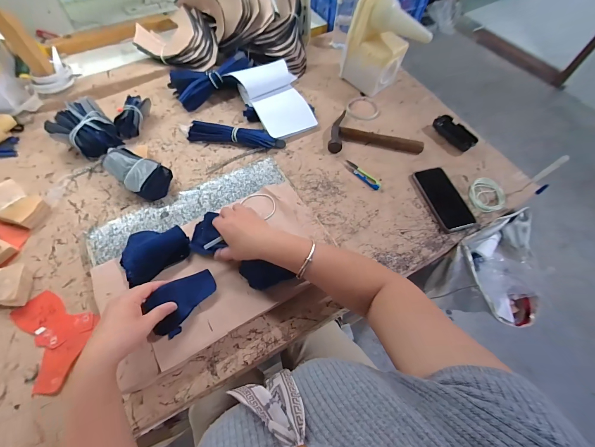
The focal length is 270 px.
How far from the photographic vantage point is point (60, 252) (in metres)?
0.509

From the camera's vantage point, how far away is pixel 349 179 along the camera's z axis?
617mm

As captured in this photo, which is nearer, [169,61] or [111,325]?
[111,325]

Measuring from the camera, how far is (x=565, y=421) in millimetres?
1191

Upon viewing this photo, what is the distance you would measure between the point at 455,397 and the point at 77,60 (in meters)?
1.065

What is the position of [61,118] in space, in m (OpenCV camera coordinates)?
(-0.492, -0.218, 0.572)

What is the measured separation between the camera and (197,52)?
0.726 metres

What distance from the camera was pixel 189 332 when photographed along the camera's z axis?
0.434 metres

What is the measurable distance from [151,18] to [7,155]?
559 mm

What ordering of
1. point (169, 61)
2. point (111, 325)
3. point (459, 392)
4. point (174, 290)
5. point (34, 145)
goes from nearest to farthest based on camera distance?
point (459, 392)
point (111, 325)
point (174, 290)
point (34, 145)
point (169, 61)

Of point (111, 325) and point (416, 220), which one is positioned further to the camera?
point (416, 220)

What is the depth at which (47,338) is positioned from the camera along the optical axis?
0.434m

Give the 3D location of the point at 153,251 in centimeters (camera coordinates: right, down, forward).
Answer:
(-24.8, 4.7, 47.4)

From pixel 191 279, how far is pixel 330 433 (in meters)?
0.311

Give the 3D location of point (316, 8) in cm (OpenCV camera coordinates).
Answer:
(6.6, -75.1, 96.3)

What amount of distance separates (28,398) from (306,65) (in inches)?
36.29

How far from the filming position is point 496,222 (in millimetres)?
596

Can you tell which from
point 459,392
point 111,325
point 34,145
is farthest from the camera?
point 34,145

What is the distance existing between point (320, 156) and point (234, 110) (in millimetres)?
263

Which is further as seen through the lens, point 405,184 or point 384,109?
point 384,109

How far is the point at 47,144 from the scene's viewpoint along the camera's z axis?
2.068 feet

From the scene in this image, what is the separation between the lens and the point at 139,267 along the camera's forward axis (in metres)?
0.463

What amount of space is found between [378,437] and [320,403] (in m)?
0.067
